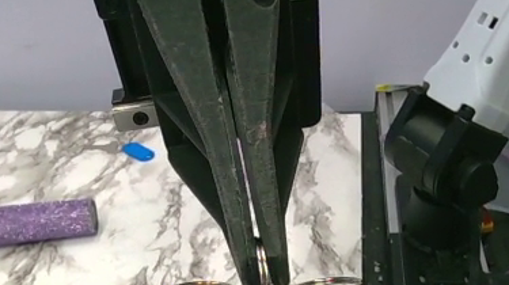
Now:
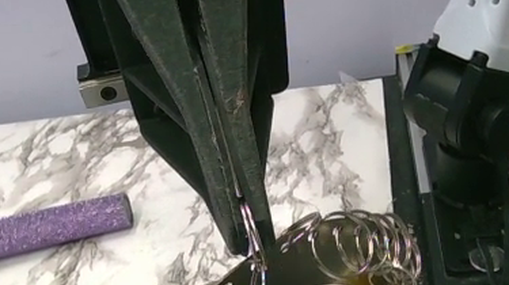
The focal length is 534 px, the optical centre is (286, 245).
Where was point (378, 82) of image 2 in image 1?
[356, 116]
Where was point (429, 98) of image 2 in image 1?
[412, 142]
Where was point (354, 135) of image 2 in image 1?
[330, 167]
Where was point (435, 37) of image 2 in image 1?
[424, 85]
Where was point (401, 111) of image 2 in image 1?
[377, 149]
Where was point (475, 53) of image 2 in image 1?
[463, 106]
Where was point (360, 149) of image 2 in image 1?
[334, 182]
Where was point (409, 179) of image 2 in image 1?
[379, 217]
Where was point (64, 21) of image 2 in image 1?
[47, 14]
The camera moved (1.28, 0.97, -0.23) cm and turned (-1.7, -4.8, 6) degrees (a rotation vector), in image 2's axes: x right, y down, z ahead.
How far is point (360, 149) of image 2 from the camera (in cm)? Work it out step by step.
Same point in image 1: (334, 182)
Lens distortion: small
Corrected for the turn = (334, 182) rotated by (1.7, 4.8, -6) degrees = (372, 158)
Shift in x = 372 - 360 = 12 px
Pixels from centre = 372 - 286 = 86 px
Depth = (focal length * move right - pixels from centre * move ahead) / shift = (534 * 1.28 - 86 * (-0.23)) / 12 = (683.52 - (-19.78)) / 12 = 703.3 / 12 = 58.6 cm
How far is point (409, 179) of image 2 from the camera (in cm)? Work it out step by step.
Same point in image 1: (379, 217)
Lens distortion: small
Corrected for the turn = (379, 217) rotated by (1.7, 4.8, -6) degrees = (422, 188)
Shift in x = 422 - 409 = 13 px
Pixels from centre = 422 - 286 = 136 px
Depth = (focal length * move right - pixels from centre * move ahead) / shift = (534 * 1.28 - 136 * (-0.23)) / 13 = (683.52 - (-31.28)) / 13 = 714.8 / 13 = 55.0 cm
